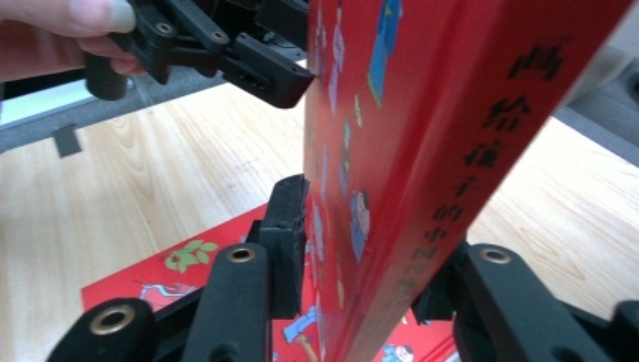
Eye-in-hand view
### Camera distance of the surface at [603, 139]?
129 centimeters

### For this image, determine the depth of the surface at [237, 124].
38 centimeters

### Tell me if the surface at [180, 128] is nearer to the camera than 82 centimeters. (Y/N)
Y

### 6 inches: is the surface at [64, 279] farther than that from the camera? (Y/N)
Y

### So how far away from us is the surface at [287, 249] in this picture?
8 centimeters

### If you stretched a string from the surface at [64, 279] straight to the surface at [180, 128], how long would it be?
19 centimeters

